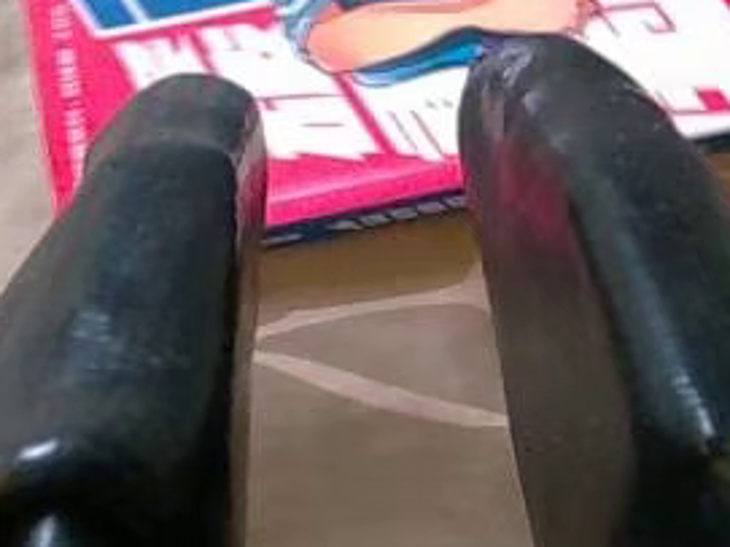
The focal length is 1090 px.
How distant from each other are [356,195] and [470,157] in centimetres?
10.6

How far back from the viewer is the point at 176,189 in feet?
0.239

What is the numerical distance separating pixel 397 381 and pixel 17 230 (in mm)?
91

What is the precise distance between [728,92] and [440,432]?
91 mm

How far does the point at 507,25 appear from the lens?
0.728 ft

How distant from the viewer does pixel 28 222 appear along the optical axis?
237 mm

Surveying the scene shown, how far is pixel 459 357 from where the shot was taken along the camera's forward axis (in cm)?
22.3

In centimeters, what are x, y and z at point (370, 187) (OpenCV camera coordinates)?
(0.1, -1.8, 22.3)

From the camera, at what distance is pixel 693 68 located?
0.215 metres

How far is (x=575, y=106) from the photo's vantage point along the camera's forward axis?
0.268 ft

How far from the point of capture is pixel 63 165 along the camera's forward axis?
9.17 inches

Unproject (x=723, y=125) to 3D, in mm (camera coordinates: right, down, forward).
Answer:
(71, -29, 213)

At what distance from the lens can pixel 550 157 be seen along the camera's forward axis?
0.253 ft

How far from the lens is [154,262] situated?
6.7 cm

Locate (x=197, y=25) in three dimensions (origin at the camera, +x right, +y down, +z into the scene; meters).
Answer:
(-0.037, -0.054, 0.234)
